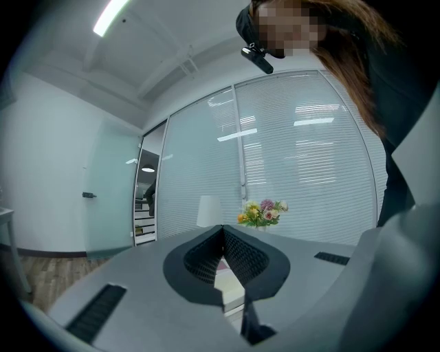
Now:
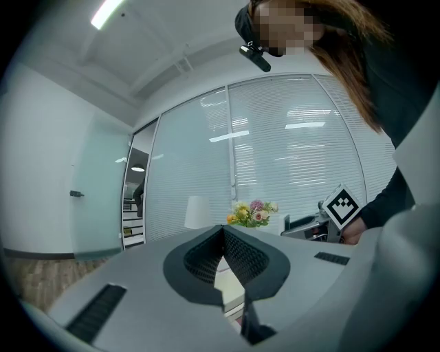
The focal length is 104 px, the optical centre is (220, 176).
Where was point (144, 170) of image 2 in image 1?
[155, 170]
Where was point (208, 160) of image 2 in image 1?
[218, 160]
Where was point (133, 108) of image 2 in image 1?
[142, 111]
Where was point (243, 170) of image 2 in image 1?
[253, 169]
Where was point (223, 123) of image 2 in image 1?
[232, 122]
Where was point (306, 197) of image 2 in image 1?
[316, 196]
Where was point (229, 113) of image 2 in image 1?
[237, 112]
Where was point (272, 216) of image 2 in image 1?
[282, 215]
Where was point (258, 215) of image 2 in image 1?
[268, 214]
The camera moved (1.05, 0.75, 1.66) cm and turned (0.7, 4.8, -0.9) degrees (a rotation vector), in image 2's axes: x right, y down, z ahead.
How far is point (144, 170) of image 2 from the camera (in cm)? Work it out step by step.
In image 1: (155, 170)
Lens distortion: too large to triangulate
Depth by eye ≈ 161.0 cm
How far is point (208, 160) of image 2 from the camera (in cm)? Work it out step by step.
In image 1: (218, 160)
Lens distortion: small
Without the rotation = (218, 160) rotated by (-0.7, -4.8, 0.9) degrees = (210, 161)
Parallax in x = 210 - 208 = 2 px, too small to triangulate
Depth by eye ≈ 91.1 cm
